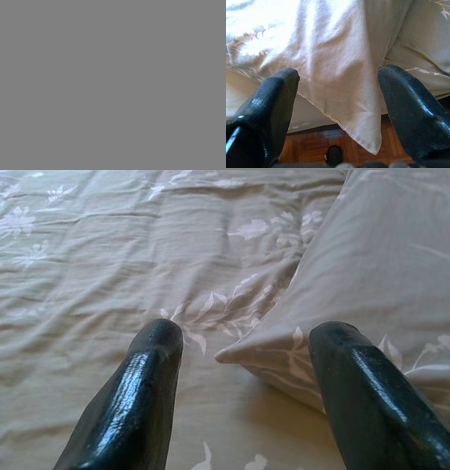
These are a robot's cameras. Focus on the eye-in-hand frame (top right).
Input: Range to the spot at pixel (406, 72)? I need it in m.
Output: Around 0.078 m.
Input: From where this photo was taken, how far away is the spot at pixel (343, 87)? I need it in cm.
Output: About 17.0 cm from the camera.
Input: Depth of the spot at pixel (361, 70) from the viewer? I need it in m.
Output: 0.159 m from the camera.
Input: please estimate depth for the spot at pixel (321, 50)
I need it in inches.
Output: The camera is 6.1 in from the spot at pixel (321, 50).
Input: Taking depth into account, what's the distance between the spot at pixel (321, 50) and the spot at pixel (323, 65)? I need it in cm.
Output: It's about 1.6 cm.
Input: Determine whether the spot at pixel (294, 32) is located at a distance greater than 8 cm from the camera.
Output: Yes
